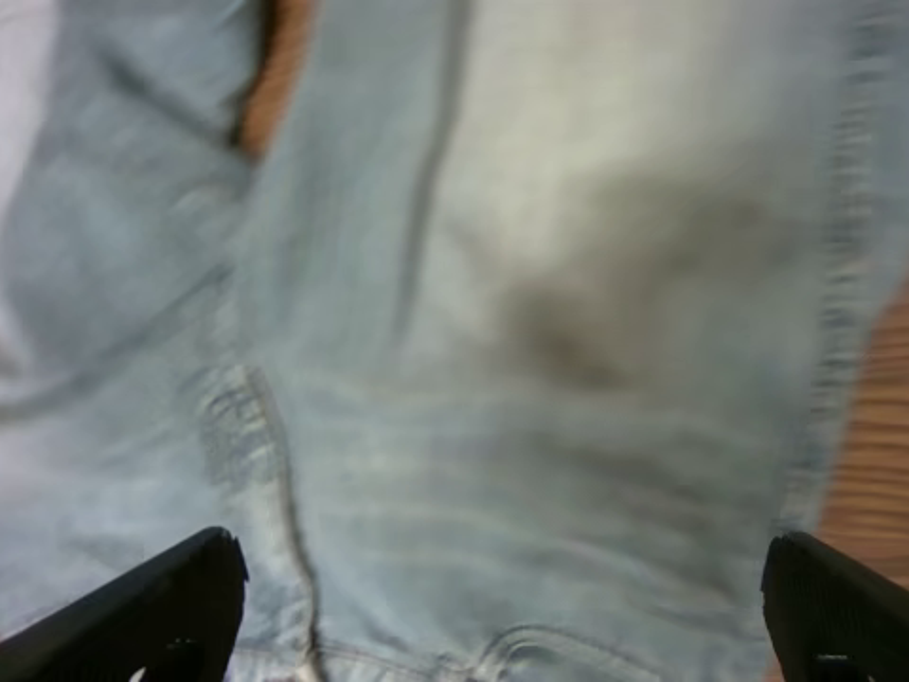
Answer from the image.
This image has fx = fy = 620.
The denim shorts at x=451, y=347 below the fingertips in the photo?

No.

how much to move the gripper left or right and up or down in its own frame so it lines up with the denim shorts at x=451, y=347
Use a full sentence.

It's 0.023 metres to the left and 0.043 metres down in the gripper's frame.

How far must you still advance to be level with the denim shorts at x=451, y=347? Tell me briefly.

I'd say 0.170 metres.

